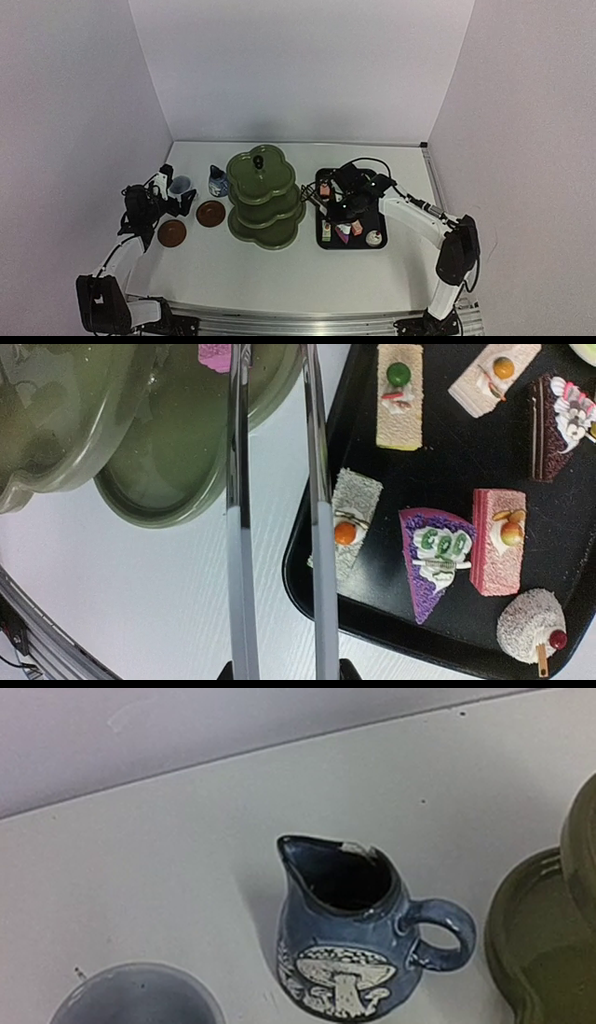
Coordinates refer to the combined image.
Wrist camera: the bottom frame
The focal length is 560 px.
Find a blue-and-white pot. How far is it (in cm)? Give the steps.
Location: (342, 949)
Endpoints: (277, 928), (475, 932)
Size in the image = √((475 - 277)² + (932 - 928)²) = 198 px
Actual size ≈ 11.3 cm
Depth = focal length · actual size / size in the image = 560 · 11.3 / 198 = 32.0 cm
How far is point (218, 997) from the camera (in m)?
0.339
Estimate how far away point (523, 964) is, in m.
0.341
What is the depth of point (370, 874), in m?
0.315
